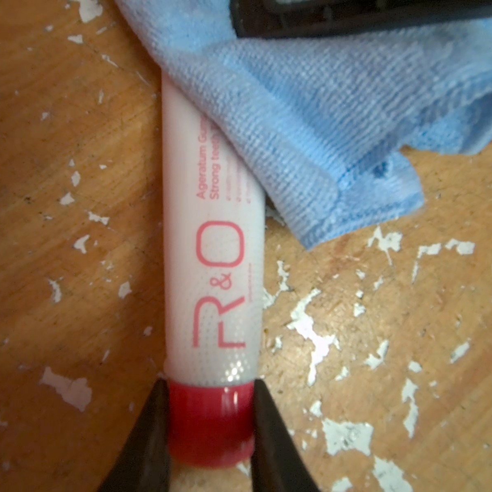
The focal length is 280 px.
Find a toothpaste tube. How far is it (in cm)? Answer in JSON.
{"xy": [211, 277], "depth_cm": 8.4}
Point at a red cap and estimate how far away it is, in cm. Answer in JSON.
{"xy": [209, 426], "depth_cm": 7.8}
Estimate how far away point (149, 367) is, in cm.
10.3
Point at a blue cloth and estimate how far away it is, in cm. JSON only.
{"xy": [342, 115], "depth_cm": 8.8}
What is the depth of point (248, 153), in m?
0.087
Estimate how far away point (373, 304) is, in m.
0.119
